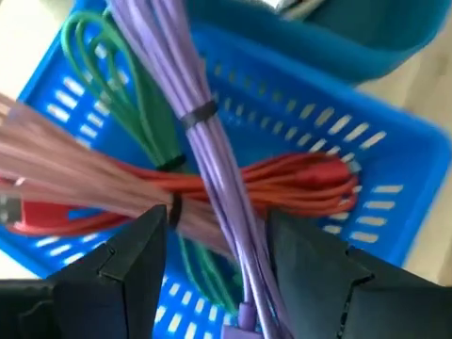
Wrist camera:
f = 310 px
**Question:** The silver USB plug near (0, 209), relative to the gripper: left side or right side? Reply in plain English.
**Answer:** Relative to the gripper, the silver USB plug near (0, 209) is on the left.

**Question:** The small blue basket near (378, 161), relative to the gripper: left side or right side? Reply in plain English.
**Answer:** Relative to the gripper, the small blue basket near (378, 161) is on the right.

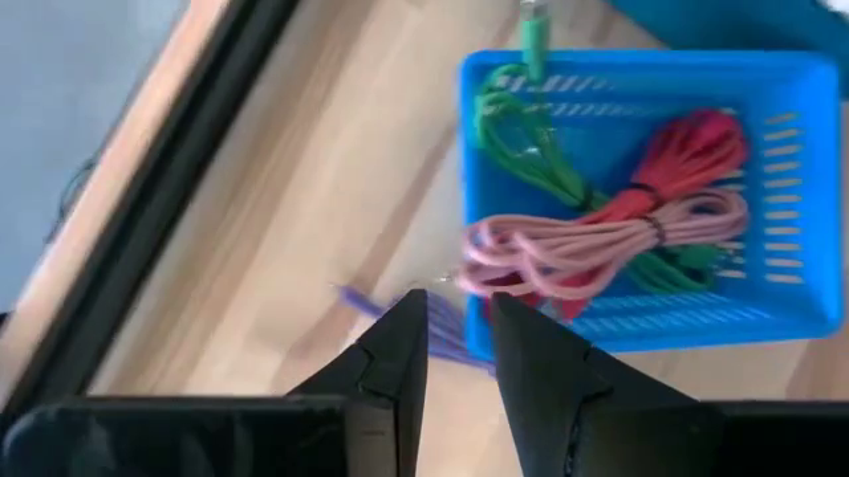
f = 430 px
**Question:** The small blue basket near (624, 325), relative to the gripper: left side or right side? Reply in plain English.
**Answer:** Relative to the gripper, the small blue basket near (624, 325) is on the right.

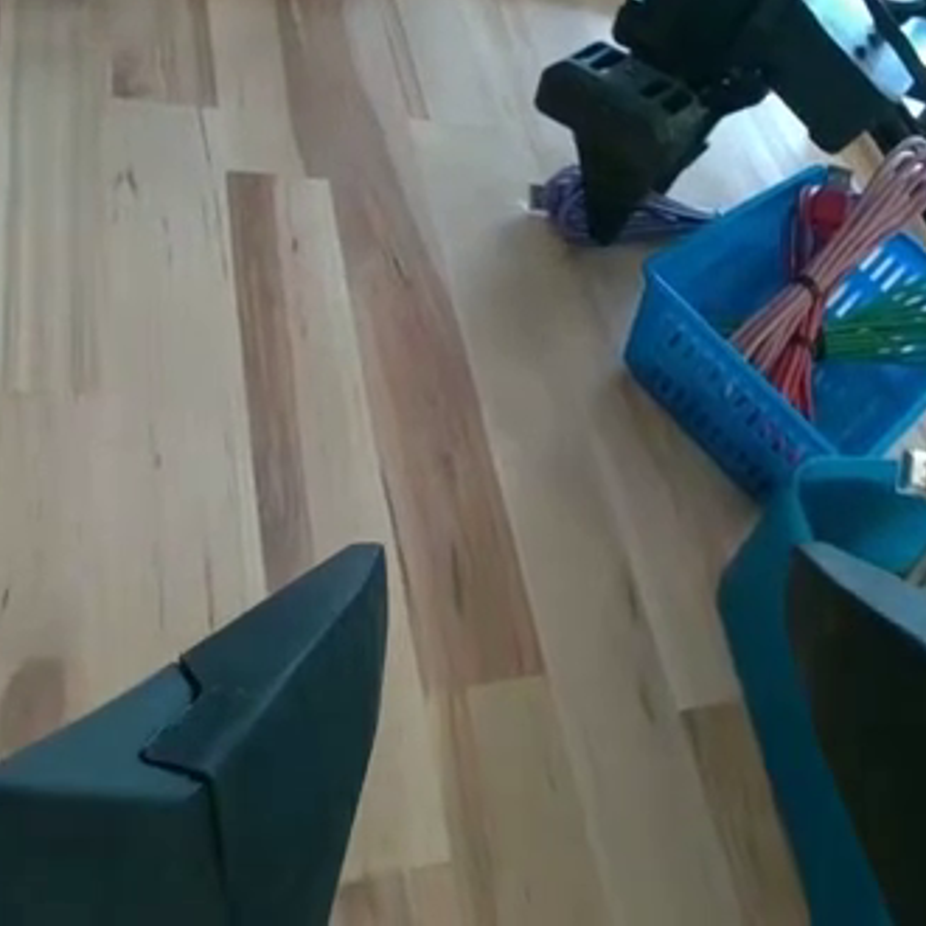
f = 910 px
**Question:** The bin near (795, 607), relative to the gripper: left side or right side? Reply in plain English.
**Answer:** Relative to the gripper, the bin near (795, 607) is on the right.

